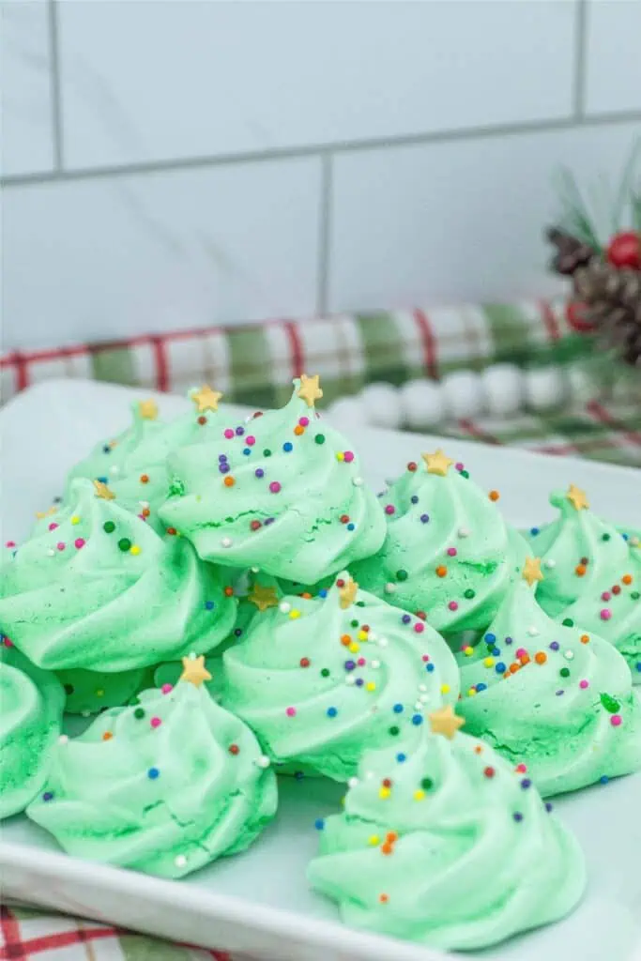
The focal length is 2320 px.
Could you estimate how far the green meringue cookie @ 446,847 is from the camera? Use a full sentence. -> Seen from the camera, the green meringue cookie @ 446,847 lies at a depth of 41.9 cm.
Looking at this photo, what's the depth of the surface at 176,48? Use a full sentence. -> The distance from the camera to the surface at 176,48 is 58.2 cm.
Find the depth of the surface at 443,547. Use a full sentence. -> The surface at 443,547 is at a depth of 47.8 cm.
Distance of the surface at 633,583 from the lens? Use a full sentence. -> From where the picture was taken, the surface at 633,583 is about 49.1 cm away.
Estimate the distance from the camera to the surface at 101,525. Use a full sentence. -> The photo places the surface at 101,525 at a depth of 47.1 cm.
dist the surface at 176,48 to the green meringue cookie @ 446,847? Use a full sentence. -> A string stretched from the surface at 176,48 to the green meringue cookie @ 446,847 would measure 24.6 cm.
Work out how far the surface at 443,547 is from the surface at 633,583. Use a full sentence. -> The direct distance between the surface at 443,547 and the surface at 633,583 works out to 4.4 cm.
